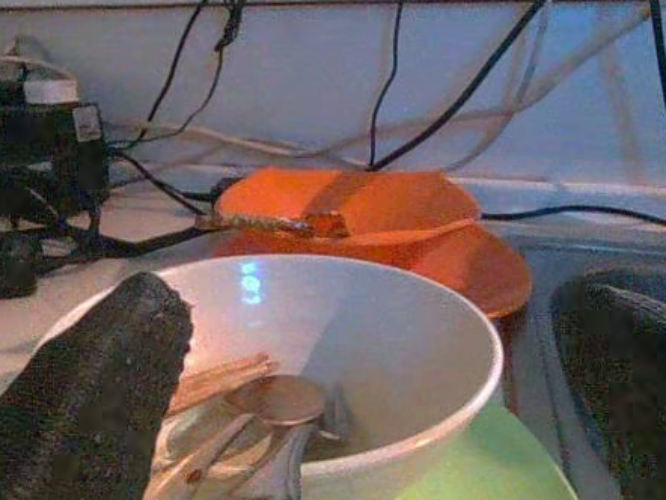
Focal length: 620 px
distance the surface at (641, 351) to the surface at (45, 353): 7.6cm.
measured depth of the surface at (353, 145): 58.7cm.
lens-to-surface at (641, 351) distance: 8.0cm.
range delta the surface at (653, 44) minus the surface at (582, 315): 40.6cm.
